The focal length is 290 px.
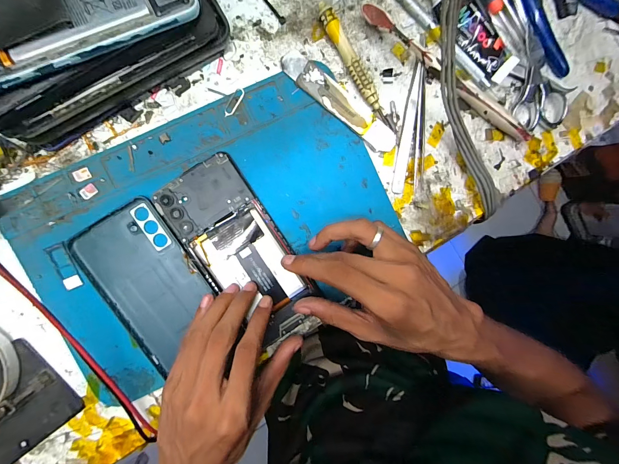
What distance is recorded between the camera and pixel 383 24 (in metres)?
0.235

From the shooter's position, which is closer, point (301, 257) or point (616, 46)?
point (301, 257)

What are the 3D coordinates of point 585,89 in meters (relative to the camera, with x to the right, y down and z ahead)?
(0.260, -0.134, 0.277)

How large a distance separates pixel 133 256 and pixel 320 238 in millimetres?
158

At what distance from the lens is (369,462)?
0.248m

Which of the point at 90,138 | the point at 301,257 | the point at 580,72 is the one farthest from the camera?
the point at 580,72

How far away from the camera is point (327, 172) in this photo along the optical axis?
255 millimetres

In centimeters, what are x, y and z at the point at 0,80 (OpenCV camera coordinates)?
(-16.8, -8.3, 16.0)

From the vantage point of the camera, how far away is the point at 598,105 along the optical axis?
0.278 metres

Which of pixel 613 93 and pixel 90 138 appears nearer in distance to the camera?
pixel 90 138

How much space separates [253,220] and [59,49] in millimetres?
154

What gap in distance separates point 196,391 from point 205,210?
13.2cm

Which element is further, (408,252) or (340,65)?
(340,65)

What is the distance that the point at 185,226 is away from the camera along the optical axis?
0.787ft

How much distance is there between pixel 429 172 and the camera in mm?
266

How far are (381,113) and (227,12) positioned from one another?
0.152m

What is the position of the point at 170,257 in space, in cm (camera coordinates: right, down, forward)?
(-11.8, 2.2, 24.9)

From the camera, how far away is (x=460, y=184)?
0.883ft

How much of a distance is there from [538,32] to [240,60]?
0.856ft

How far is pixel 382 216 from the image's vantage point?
26.2cm

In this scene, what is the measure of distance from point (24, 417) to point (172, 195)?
0.753 ft

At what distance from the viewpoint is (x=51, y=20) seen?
161 mm

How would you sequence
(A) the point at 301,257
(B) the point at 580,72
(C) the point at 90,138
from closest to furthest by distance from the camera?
(A) the point at 301,257 → (C) the point at 90,138 → (B) the point at 580,72
